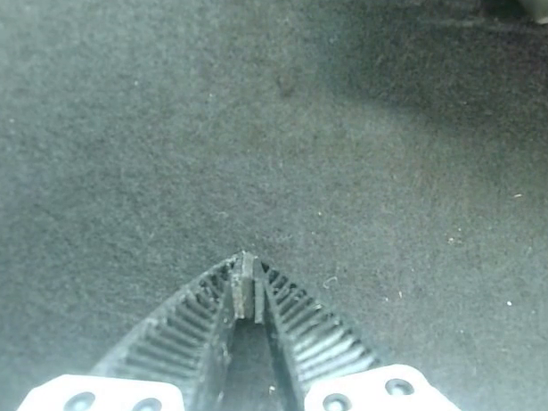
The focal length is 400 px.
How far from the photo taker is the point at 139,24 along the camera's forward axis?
0.126 m

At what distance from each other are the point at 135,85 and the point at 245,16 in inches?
1.65

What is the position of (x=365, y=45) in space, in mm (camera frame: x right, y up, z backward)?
(31, 55, -138)

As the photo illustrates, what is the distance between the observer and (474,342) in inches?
5.66

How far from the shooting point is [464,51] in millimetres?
143

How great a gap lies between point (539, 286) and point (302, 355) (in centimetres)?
10.5

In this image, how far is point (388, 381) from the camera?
8.3cm

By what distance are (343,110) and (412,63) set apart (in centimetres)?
3.0

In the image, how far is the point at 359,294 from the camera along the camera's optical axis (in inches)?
5.42

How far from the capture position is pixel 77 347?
4.88 inches

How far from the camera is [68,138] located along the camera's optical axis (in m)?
0.123

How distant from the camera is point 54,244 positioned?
0.123 m

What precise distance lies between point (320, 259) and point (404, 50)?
78mm

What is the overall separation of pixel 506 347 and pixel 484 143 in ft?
0.238

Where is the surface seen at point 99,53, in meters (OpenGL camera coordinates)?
(-0.054, 0.047, -0.124)

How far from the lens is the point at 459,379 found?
0.142 meters

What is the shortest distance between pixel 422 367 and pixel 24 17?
0.555ft

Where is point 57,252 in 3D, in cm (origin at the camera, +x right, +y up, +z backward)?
(-6.5, -1.4, -12.3)
